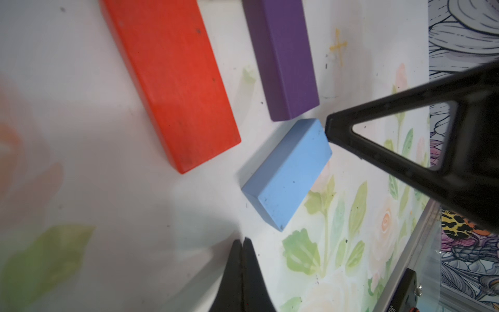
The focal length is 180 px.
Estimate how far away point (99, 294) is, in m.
0.066
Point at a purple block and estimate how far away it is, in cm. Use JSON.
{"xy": [274, 17], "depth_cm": 8.3}
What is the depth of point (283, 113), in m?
0.095
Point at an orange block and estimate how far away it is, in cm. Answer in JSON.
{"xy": [158, 30], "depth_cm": 5.7}
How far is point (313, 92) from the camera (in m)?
0.101
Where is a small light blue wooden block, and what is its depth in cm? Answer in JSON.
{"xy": [276, 189], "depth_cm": 9.1}
